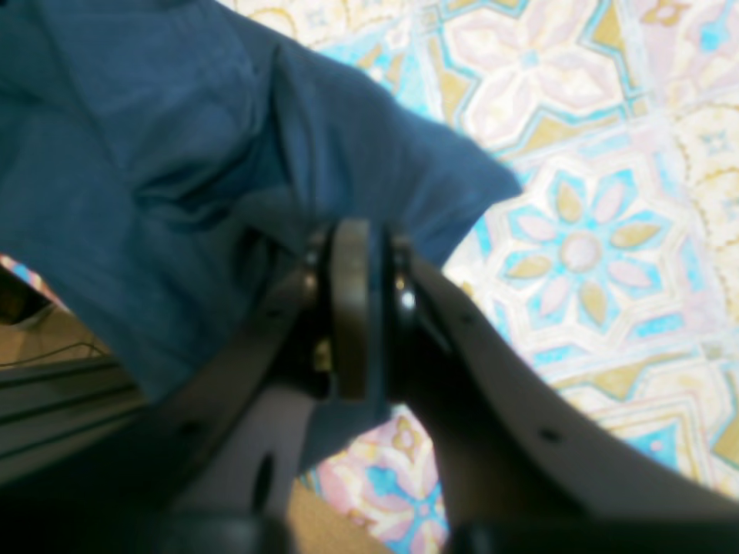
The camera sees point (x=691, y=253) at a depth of 172 millimetres.
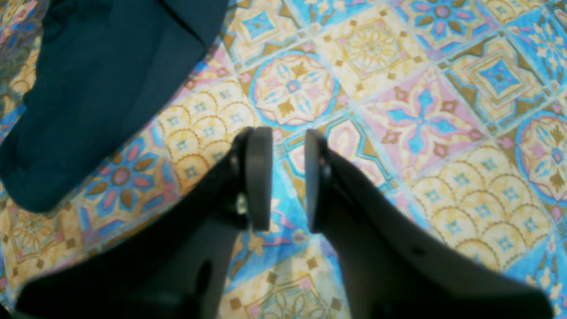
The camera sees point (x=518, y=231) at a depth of 192 millimetres.
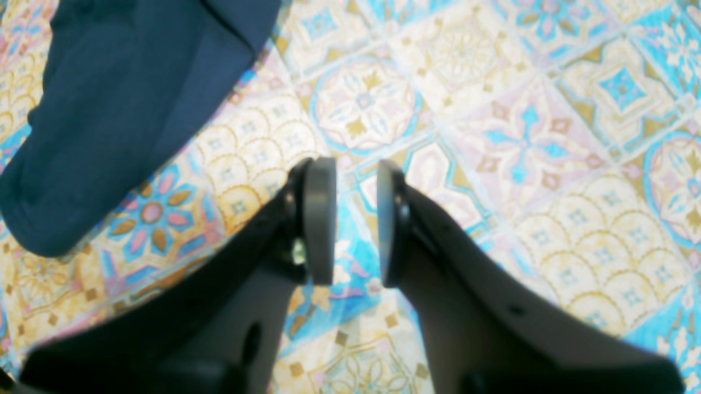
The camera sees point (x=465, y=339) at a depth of 64 millimetres.
